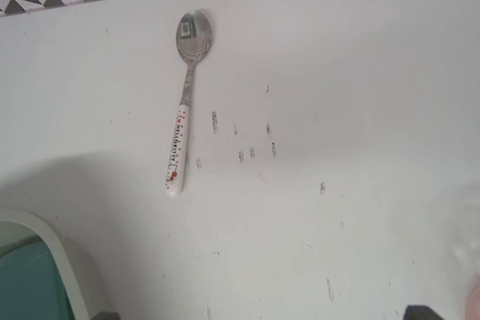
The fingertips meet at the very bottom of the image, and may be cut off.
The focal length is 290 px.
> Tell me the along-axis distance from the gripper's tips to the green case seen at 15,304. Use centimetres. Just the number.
7.5
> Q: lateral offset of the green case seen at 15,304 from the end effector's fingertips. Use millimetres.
left by 160
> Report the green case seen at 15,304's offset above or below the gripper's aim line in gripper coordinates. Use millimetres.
down by 95
